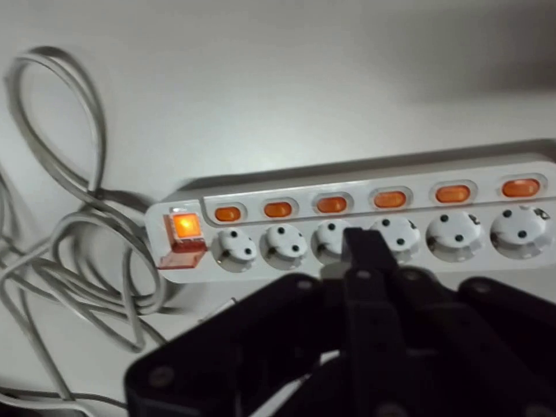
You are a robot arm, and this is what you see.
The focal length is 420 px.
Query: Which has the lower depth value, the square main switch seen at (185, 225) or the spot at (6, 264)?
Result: The square main switch seen at (185, 225)
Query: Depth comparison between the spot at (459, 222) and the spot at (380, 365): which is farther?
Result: The spot at (459, 222)
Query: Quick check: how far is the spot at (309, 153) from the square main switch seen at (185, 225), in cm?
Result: Approx. 11.9 centimetres
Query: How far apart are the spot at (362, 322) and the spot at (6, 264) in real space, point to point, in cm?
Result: Approx. 48.7 centimetres
